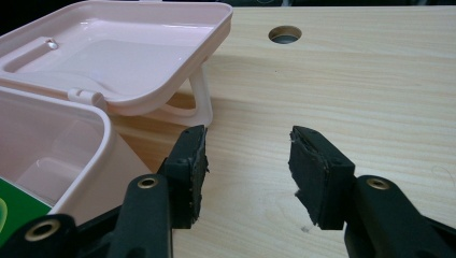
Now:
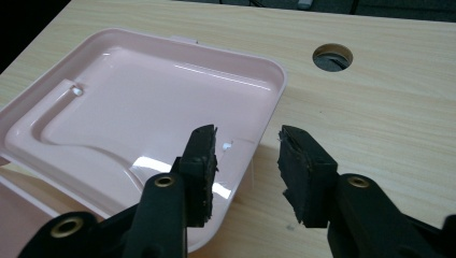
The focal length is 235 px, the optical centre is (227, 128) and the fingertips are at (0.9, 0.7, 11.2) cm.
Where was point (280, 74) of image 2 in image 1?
[227, 11]
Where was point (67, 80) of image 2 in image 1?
[43, 36]
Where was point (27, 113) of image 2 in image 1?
[2, 57]
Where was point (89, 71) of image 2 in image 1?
[66, 33]
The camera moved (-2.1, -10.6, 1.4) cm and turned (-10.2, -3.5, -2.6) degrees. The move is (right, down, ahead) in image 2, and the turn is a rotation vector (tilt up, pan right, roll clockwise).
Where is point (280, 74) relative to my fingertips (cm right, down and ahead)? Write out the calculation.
Match in image 1: (227, 11)
Lens distortion: small
With the camera's turn undone = (227, 11) rotated by (10.2, 3.5, 2.6) degrees = (249, -47)
Shift in y = -47 − 74 = -121 px
Pixels from centre = -47 − 128 = -175 px
Depth = (focal length × move down − pixels from centre × move ahead) ÷ shift = (235 × (-10.6) − (-175) × 1.4) ÷ (-121) = (-2491 − (-245)) ÷ (-121) = -2246 ÷ (-121) = 18.6 cm
Right of the camera = (x − centre x) × depth ÷ focal length = (280 − 227) × 18.6 ÷ 235 = 4.2 cm
Down from the camera = (y − centre y) × depth ÷ focal length = (74 − 128) × 18.6 ÷ 235 = -4.3 cm
Offset = (right, down, depth) − fingertips = (4.2, -4.3, 18.6) − (0.9, 0.7, 11.2) = (3.3, -5.0, 7.4) cm
Between the fingers? no
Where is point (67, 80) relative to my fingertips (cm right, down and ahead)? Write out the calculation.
Match in image 1: (43, 36)
Lens distortion: small
With the camera's turn undone = (43, 36) rotated by (10.2, 3.5, 2.6) degrees = (55, -19)
Shift in y = -19 − 80 = -99 px
Pixels from centre = -19 − 128 = -147 px
Depth = (focal length × move down − pixels from centre × move ahead) ÷ shift = (235 × (-10.6) − (-147) × 1.4) ÷ (-99) = (-2491 − (-205.8)) ÷ (-99) = -2285.2 ÷ (-99) = 23.1 cm
Right of the camera ≈ -16.0 cm
Down from the camera ≈ -4.8 cm
Offset = (right, down, depth) − fingertips = (-16.0, -4.8, 23.1) − (0.9, 0.7, 11.2) = (-16.9, -5.5, 11.9) cm
Between the fingers? no
